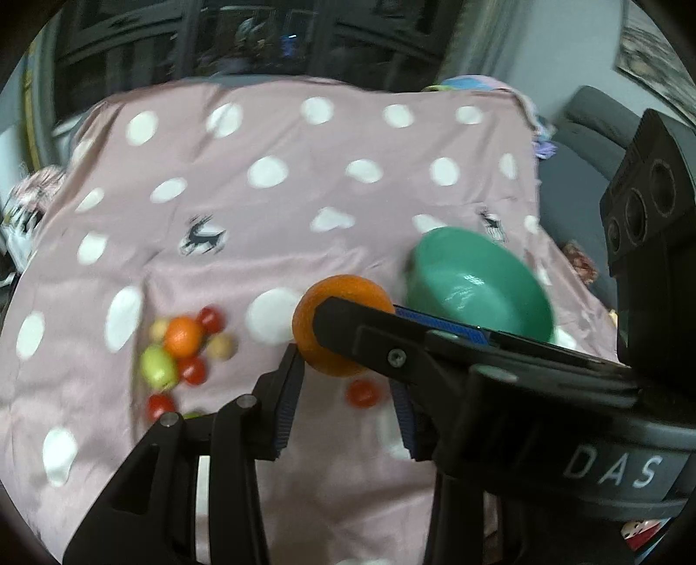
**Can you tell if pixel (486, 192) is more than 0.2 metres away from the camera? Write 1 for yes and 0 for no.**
1

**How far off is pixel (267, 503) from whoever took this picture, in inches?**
5.9 inches.

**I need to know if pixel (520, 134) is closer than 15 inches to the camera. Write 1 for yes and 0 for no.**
0

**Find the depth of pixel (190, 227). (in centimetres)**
34.4 centimetres.

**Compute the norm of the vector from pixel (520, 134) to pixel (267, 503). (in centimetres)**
86.5 centimetres.

